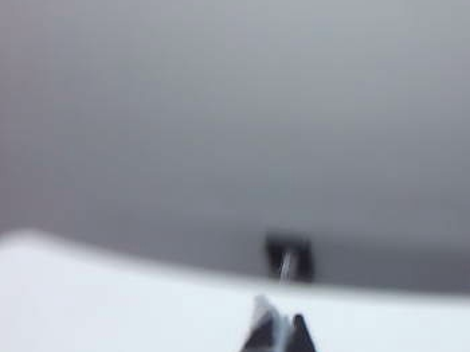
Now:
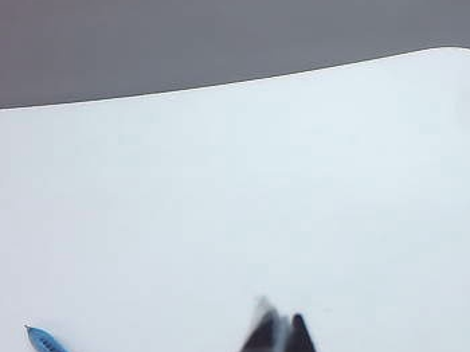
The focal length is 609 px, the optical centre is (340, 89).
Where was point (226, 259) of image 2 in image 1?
out of view
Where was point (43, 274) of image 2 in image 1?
out of view
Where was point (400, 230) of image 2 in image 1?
out of view
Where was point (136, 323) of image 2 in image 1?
out of view
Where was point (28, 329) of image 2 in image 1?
out of view
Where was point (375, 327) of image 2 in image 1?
out of view
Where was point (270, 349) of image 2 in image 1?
on the gripper
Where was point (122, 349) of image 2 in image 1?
out of view
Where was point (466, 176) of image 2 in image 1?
out of view
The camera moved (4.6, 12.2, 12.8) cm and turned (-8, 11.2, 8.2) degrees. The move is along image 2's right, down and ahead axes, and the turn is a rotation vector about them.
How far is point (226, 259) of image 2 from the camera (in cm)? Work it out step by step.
Same point in image 1: out of view, so can't triangulate
Estimated depth ≈ 35.4 cm
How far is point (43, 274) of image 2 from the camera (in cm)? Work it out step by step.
Same point in image 1: out of view, so can't triangulate
Estimated depth ≈ 36.4 cm
